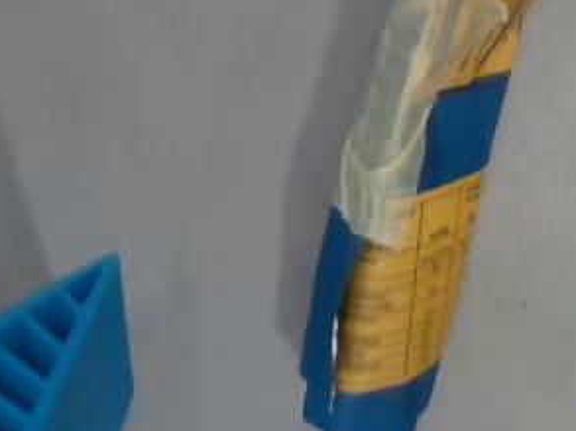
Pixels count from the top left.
I want to know how far the surface at (87, 103) is from the camera.
Answer: approximately 28.9 centimetres
Estimate the distance between the camera and the surface at (101, 91).
Answer: approximately 28.8 centimetres
How much distance separates the camera from the surface at (203, 119)?
Answer: approximately 28.9 centimetres
